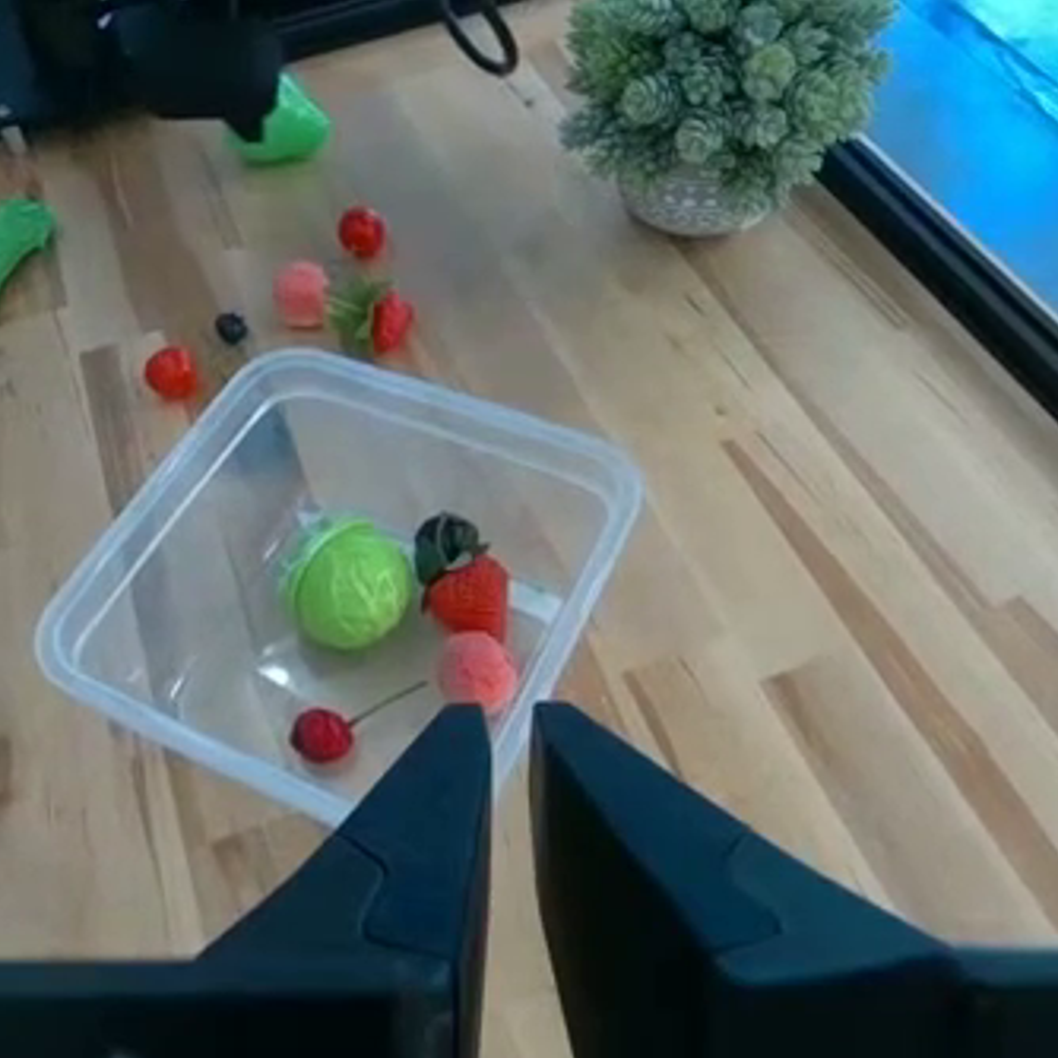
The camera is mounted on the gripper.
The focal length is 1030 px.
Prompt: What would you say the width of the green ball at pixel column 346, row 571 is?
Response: The green ball at pixel column 346, row 571: about 4.8 centimetres.

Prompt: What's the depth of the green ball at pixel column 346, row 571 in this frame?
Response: 38.8 centimetres from the camera.

